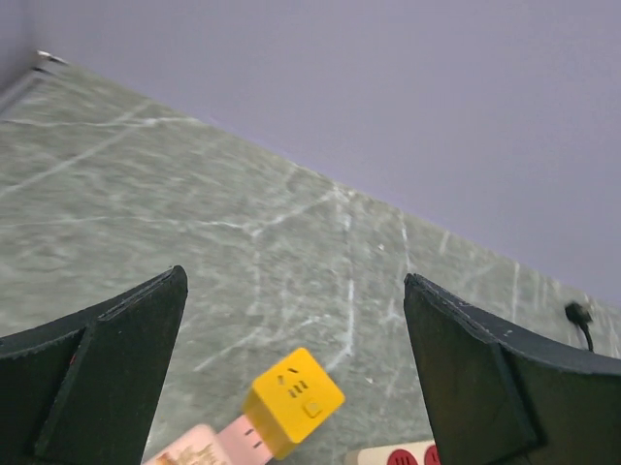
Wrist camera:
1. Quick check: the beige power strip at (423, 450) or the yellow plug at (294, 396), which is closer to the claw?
the yellow plug
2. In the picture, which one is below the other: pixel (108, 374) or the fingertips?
pixel (108, 374)
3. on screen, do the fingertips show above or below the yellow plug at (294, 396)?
above
